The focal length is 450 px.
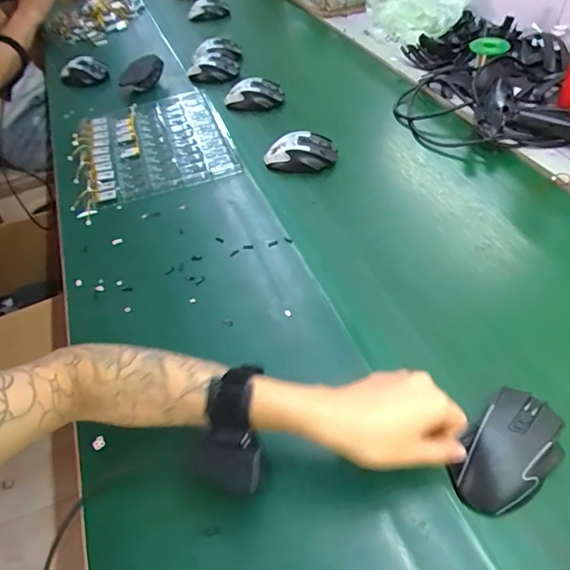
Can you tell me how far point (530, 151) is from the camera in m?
0.709

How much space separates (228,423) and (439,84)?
772 mm

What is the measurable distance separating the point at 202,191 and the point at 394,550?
543mm

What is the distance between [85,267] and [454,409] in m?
0.477

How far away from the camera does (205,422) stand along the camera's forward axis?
14.62 inches

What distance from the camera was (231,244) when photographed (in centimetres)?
61.4

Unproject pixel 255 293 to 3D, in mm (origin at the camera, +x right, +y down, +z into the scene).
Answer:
(-36, 11, 555)

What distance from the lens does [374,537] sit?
36.7 cm

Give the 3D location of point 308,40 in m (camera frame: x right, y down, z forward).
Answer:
(0.062, -0.643, 1.190)

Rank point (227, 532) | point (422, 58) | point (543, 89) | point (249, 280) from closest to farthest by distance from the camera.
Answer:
point (227, 532)
point (249, 280)
point (543, 89)
point (422, 58)

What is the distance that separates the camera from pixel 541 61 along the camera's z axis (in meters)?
0.835

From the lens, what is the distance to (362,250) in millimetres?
636

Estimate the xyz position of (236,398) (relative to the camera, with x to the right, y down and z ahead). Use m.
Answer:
(-0.038, 0.088, 0.352)

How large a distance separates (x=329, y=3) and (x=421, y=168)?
714 millimetres

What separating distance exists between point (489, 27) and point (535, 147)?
1.478 feet

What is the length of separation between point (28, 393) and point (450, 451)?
324 millimetres

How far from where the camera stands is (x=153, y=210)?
68.1 centimetres

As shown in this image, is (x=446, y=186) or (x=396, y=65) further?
(x=396, y=65)

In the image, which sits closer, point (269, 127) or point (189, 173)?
point (189, 173)

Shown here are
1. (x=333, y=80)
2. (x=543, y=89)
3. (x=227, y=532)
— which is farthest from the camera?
(x=333, y=80)

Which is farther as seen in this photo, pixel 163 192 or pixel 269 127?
pixel 269 127

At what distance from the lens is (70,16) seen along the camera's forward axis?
1261 mm

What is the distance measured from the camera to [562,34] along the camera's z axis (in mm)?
887
